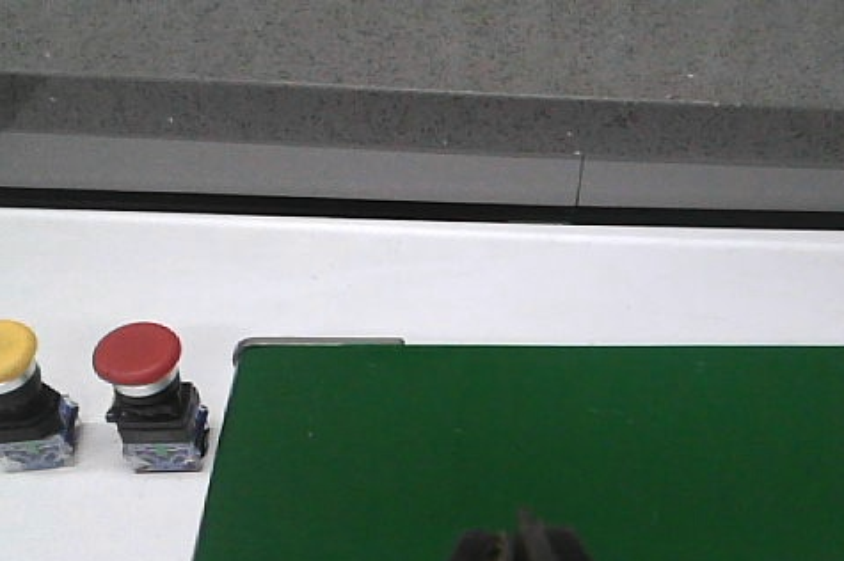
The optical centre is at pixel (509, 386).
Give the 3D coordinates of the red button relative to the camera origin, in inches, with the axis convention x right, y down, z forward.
(-6.6, -0.6, 15.7)
